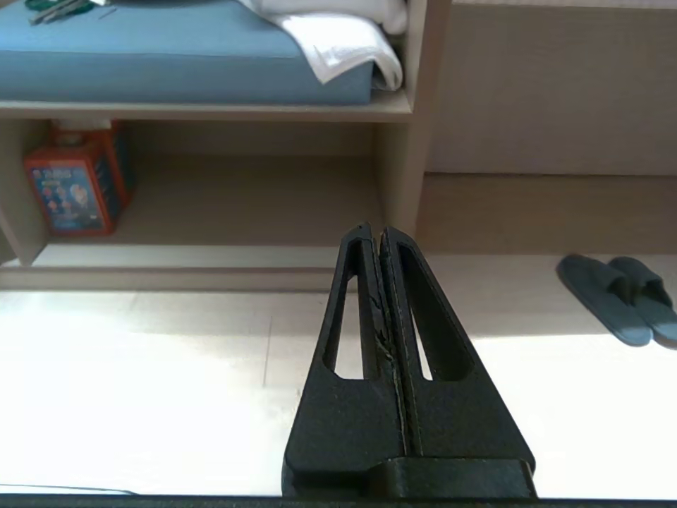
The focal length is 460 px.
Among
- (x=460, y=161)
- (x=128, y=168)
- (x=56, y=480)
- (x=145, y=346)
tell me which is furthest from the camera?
(x=460, y=161)

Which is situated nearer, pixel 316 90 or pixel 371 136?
pixel 316 90

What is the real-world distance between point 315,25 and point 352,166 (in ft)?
1.823

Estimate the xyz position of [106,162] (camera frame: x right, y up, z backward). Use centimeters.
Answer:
(-52.2, 20.6, -102.5)

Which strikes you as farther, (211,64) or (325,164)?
(325,164)

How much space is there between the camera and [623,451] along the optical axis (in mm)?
762

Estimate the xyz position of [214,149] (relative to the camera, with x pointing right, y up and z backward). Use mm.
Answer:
(-360, 306, -1332)

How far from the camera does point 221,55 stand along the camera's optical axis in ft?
2.423

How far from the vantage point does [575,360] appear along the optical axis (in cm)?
90.4

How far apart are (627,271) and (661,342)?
7.06 inches

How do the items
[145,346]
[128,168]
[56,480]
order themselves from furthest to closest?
[128,168]
[145,346]
[56,480]

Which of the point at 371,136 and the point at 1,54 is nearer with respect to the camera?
the point at 1,54

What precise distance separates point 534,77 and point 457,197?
1.262 feet

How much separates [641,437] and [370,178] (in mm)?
833

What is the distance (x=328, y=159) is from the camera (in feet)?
4.320

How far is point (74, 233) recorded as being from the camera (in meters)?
1.037

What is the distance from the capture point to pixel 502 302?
3.349ft

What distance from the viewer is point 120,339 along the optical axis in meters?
0.914

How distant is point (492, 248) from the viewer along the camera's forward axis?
3.801 feet

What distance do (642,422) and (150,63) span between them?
3.443ft

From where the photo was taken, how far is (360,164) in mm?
1301

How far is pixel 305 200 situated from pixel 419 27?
0.546m

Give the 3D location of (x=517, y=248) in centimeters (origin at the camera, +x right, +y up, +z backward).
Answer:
(45.8, 1.4, -116.0)
